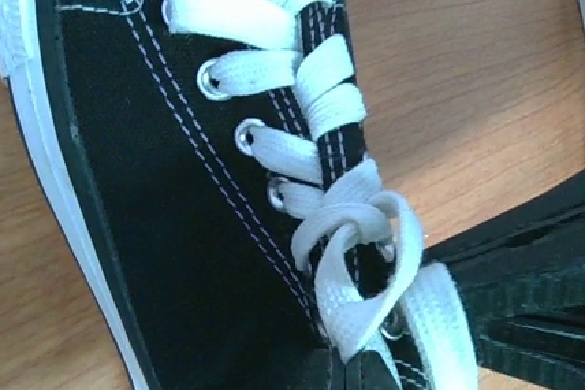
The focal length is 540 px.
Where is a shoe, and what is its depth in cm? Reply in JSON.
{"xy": [175, 58], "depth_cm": 12.4}
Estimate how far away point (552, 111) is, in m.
0.266
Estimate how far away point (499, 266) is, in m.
0.100
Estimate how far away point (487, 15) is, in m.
0.247
